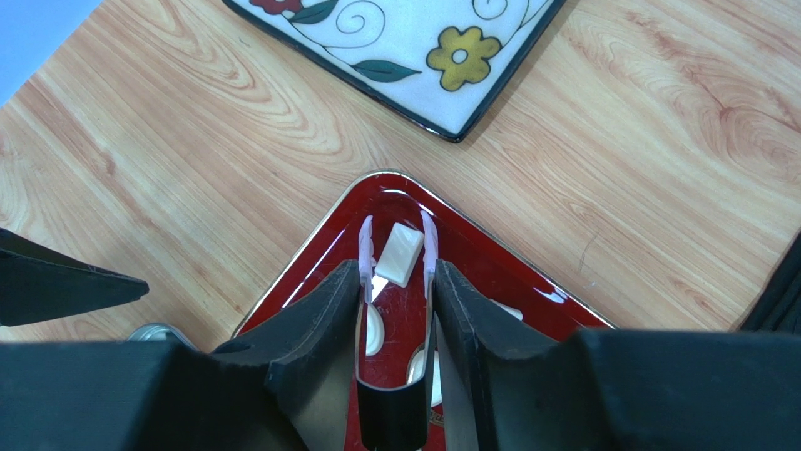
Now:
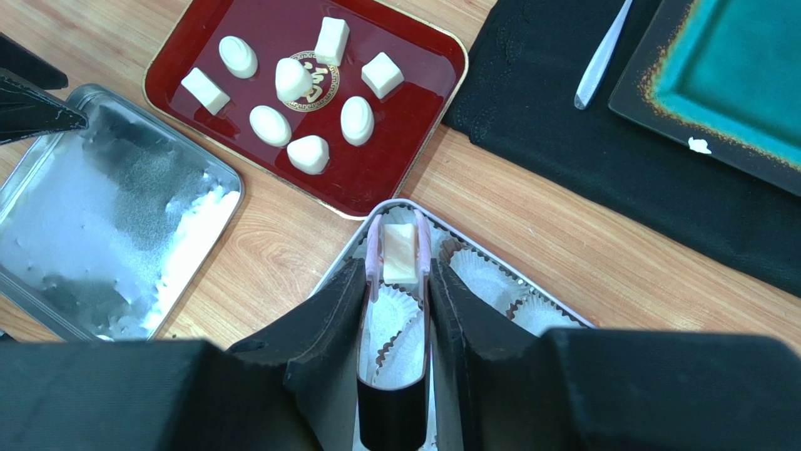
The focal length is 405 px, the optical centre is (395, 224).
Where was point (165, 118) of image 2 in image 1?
hidden
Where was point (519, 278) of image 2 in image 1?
out of view
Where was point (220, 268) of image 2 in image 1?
out of view
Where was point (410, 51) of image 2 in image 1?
hidden
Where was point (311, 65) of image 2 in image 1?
hidden
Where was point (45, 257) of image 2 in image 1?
out of view
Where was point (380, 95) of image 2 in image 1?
hidden
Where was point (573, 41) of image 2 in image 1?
out of view
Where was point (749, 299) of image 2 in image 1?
out of view
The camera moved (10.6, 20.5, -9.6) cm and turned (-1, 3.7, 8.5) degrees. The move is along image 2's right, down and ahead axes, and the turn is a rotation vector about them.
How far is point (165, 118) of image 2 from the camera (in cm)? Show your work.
In image 1: hidden, so can't triangulate
Estimated depth ≈ 35.0 cm
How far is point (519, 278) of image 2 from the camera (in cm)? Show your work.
In image 1: out of view, so can't triangulate
Estimated depth ≈ 26.5 cm
